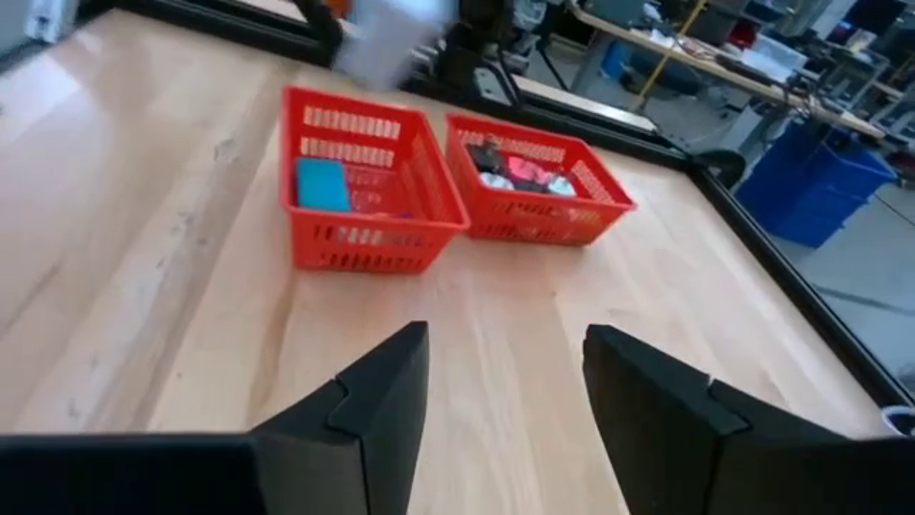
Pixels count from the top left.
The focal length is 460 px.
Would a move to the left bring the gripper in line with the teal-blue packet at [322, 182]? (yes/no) Yes.
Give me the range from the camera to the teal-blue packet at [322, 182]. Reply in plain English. I'd say 340 millimetres.
